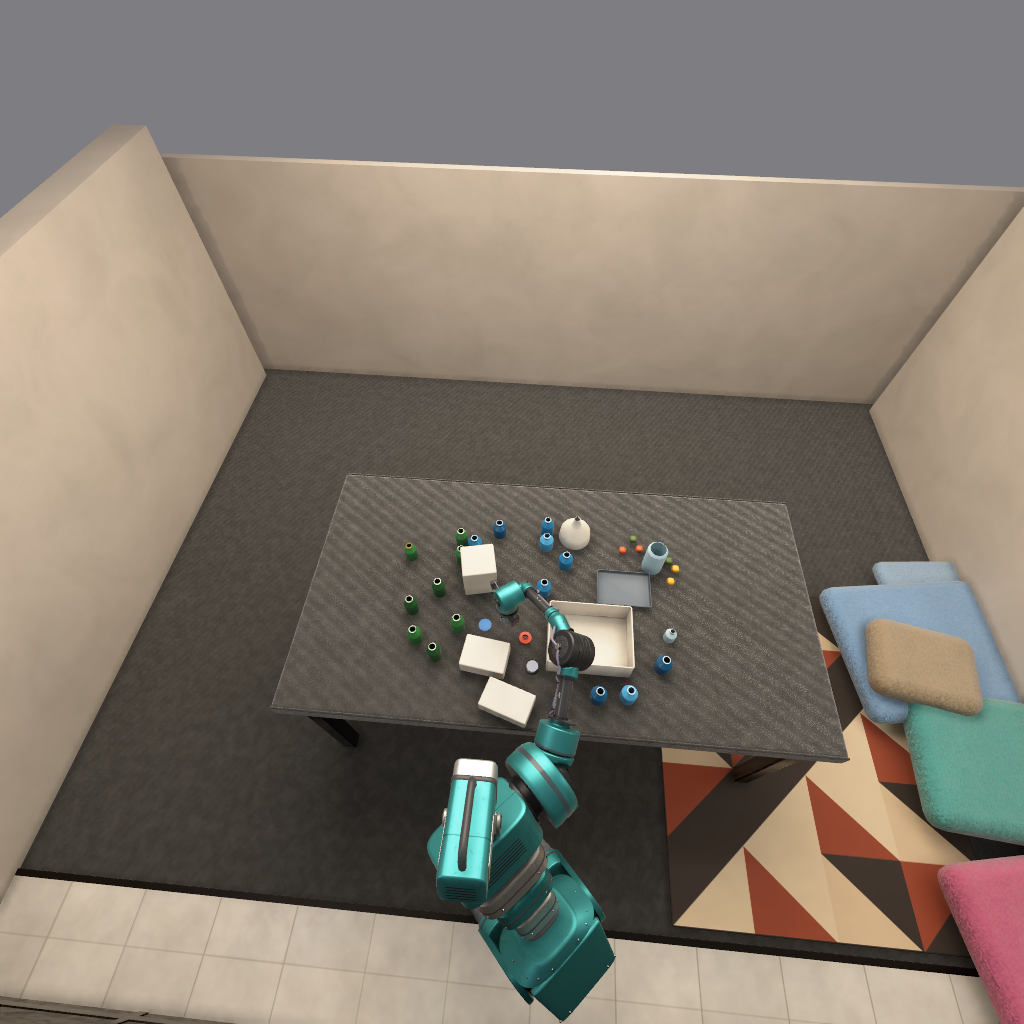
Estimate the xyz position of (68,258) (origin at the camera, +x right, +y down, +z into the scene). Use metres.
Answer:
(-1.656, -0.947, 2.019)

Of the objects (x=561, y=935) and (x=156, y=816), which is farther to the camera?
(x=156, y=816)

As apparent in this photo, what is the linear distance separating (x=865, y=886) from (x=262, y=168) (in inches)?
152.19

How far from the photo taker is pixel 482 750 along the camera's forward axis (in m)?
2.224

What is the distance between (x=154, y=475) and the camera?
8.361 feet

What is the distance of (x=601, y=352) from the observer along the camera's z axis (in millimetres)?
3208

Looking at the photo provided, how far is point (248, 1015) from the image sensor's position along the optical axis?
176.1 cm

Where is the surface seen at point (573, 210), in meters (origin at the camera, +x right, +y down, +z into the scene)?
(0.290, -1.422, 2.550)

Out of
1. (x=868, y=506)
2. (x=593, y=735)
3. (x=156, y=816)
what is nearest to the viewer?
(x=593, y=735)

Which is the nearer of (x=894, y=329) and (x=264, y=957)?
(x=264, y=957)

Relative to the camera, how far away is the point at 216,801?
211.8cm

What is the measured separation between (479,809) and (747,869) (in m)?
1.513

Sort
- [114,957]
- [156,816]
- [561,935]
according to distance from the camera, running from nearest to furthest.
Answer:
[561,935]
[114,957]
[156,816]

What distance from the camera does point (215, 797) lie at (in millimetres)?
2126

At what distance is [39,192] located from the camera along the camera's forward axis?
6.602 ft

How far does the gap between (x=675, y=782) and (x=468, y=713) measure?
1.055 meters

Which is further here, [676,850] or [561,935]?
[676,850]

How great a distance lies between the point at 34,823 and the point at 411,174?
3068 millimetres

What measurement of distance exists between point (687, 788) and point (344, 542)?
163.5cm

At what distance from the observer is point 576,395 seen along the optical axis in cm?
339.9

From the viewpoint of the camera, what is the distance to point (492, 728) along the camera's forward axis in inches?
62.56

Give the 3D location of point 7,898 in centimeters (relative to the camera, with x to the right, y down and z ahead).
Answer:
(-180.7, 138.4, 193.6)

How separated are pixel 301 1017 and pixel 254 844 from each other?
0.559m
